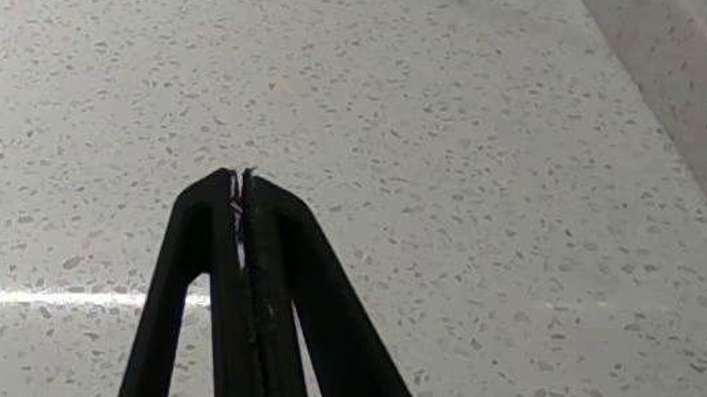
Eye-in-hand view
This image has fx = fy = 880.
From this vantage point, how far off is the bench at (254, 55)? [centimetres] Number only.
37.4
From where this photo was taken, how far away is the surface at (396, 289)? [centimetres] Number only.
28.1
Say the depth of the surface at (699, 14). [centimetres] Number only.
35.0
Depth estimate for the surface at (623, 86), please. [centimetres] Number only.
38.2
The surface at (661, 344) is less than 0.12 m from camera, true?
No.
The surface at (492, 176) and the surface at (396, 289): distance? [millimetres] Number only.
69
